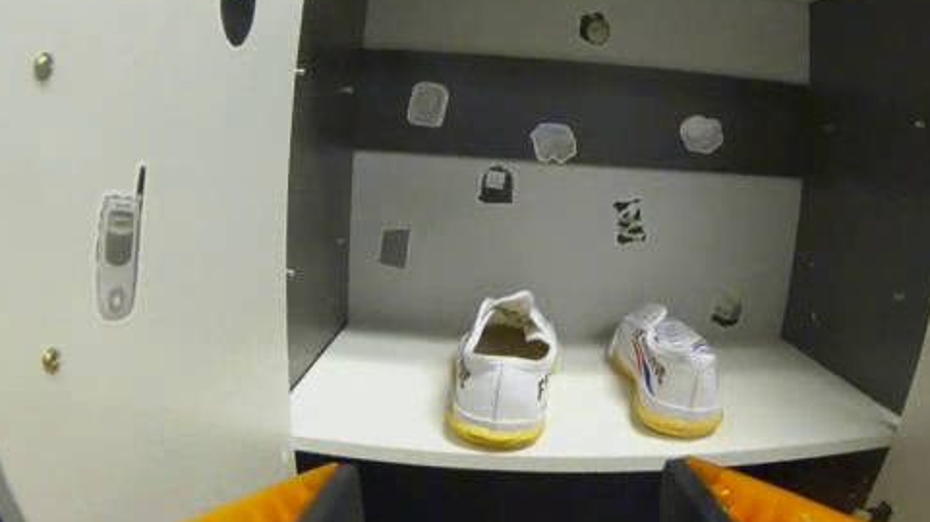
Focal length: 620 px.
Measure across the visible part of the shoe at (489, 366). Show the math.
Real size ≈ 6.4 cm
Edge pixels: (457, 362), (549, 374)
Apparent size = √((549 − 457)² + (374 − 362)²) = 93 px
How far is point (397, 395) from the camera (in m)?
0.462
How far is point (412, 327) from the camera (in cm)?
64.3
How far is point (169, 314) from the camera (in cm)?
22.8
